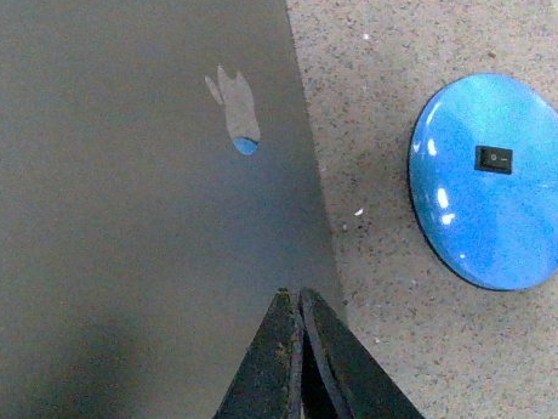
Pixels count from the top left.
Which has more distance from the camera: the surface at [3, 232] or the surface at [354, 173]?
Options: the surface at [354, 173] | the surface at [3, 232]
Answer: the surface at [354, 173]
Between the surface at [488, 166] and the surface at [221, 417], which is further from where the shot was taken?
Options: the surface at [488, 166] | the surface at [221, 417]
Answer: the surface at [488, 166]
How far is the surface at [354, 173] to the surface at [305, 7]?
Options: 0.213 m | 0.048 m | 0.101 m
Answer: 0.101 m
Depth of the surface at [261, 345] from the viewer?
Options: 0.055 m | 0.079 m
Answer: 0.079 m
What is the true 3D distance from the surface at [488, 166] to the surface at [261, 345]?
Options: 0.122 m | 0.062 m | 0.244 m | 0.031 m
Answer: 0.244 m
